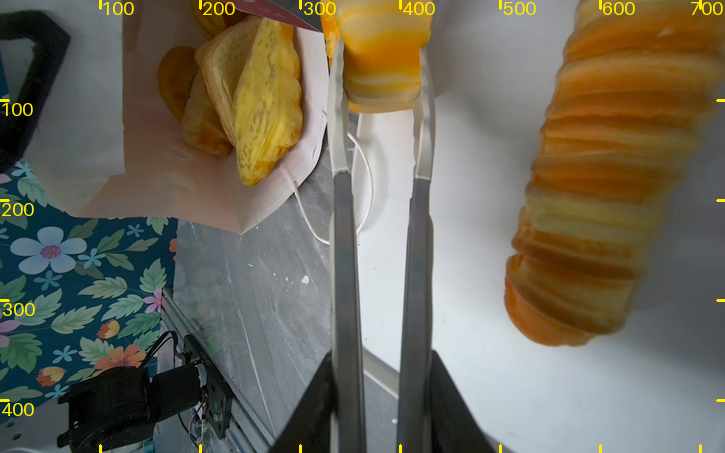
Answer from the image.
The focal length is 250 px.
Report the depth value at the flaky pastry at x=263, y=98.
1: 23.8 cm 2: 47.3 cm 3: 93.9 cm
1: 23.8 cm
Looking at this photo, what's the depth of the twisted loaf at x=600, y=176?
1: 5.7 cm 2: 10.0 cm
2: 10.0 cm
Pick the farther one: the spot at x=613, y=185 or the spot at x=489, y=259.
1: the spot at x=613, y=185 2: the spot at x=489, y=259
2: the spot at x=489, y=259
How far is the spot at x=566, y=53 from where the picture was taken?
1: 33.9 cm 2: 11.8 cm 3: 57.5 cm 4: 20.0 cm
2: 11.8 cm
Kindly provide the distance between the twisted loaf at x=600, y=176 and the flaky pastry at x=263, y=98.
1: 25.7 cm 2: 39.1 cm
1: 25.7 cm
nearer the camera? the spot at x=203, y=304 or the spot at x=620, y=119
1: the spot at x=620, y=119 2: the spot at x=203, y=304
1: the spot at x=620, y=119
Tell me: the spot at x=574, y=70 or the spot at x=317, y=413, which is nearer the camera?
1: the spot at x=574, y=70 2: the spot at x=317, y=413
2: the spot at x=317, y=413
